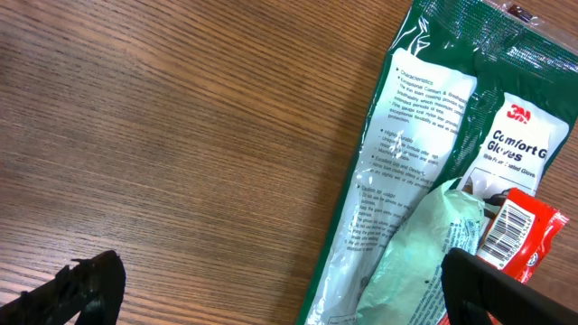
Which way should the end effector shift to line up with the green package seen at (x=402, y=297), left or right?

Right

Determine the axial distance between the fingertips and the green package seen at (x=402, y=297). I need it in centimeters.

About 4.1 cm

Give me the fingertip distance to the green packet seen at (x=454, y=31). I need it in centimeters.

About 15.4 cm

Before grasping, in my camera's picture, do I need to go up or down to point straight at the green package seen at (x=402, y=297)?

Down

